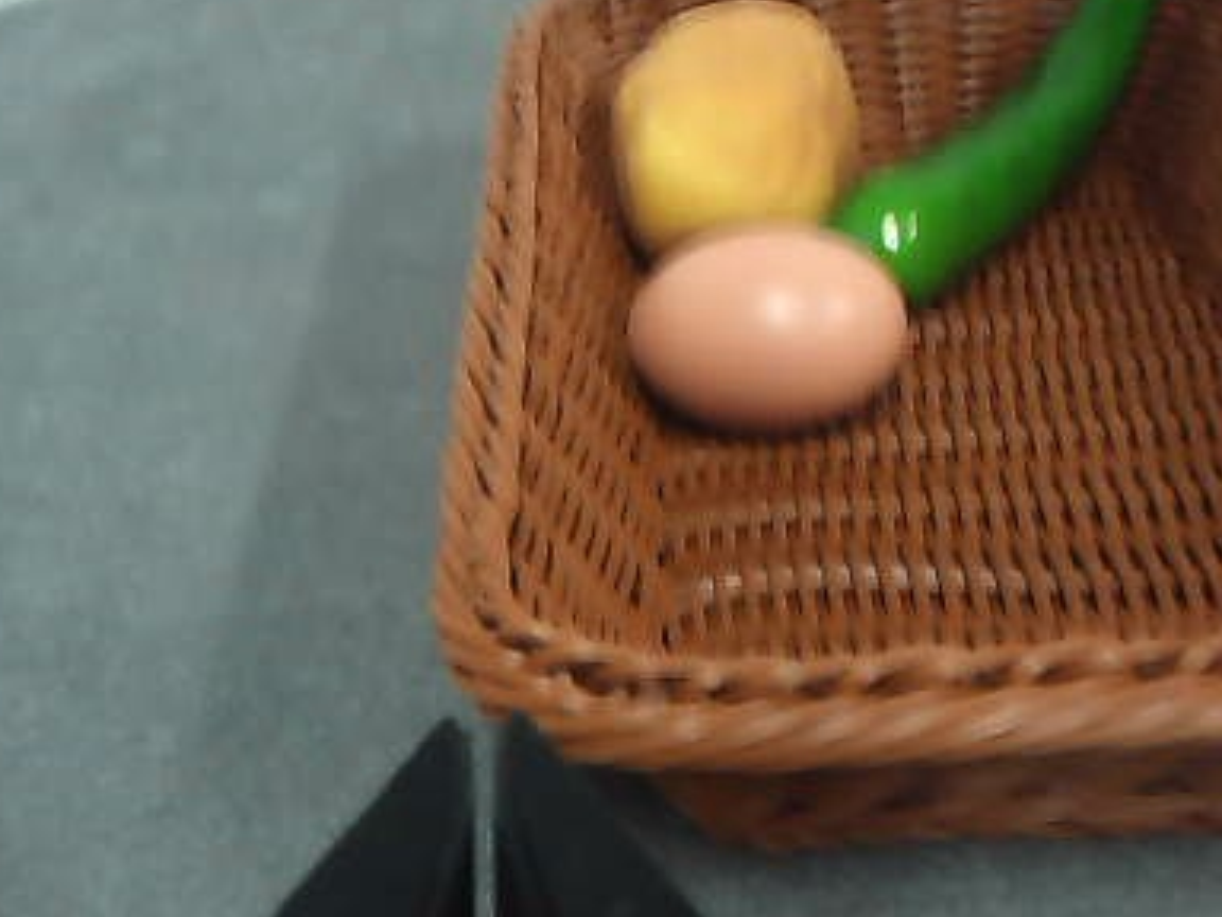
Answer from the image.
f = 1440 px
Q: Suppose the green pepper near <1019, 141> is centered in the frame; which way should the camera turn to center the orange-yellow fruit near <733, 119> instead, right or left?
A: left
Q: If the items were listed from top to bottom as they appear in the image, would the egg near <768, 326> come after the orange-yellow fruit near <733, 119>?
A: yes
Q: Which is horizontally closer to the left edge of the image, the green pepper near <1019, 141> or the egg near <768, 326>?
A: the egg
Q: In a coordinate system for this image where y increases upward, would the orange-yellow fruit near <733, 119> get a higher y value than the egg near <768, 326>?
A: yes
